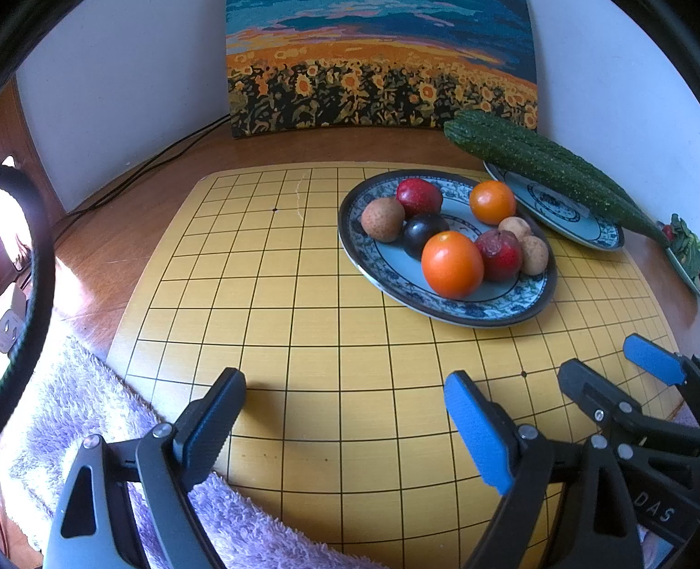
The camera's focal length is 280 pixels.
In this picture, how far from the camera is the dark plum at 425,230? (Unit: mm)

147 mm

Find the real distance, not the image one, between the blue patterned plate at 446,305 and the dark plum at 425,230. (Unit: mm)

42 mm

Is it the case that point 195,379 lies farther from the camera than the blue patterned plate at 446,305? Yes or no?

No

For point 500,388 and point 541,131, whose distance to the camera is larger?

Point 541,131

